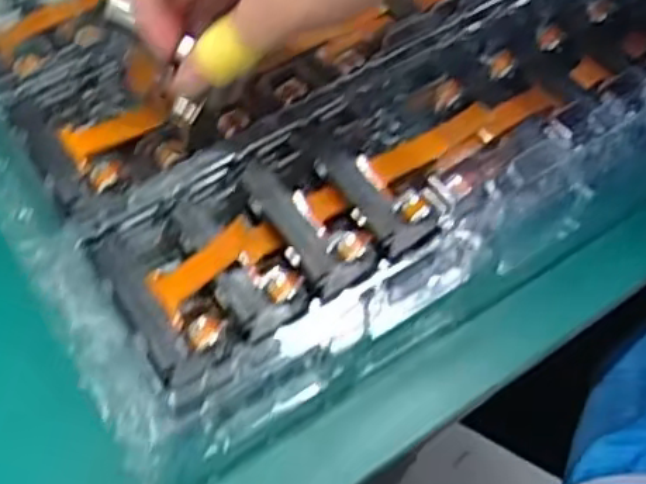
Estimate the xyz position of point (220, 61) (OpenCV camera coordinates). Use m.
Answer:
(-0.042, -0.073, 0.344)

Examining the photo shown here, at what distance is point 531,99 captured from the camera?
420 millimetres

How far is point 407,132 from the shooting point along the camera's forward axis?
15.99 inches

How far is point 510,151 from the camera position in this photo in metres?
0.403

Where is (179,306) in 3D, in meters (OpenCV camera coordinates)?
(-0.056, 0.024, 0.335)

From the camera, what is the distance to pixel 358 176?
37.1cm

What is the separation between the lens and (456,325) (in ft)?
1.307

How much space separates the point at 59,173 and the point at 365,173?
5.11 inches

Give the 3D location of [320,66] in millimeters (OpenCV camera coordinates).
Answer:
(-2, -88, 428)

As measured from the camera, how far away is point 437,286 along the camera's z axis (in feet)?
1.298

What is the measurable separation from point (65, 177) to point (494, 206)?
0.614ft

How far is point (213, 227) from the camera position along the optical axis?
1.163ft

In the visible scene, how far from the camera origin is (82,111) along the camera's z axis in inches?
15.70

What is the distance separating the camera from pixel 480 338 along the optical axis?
0.403 metres
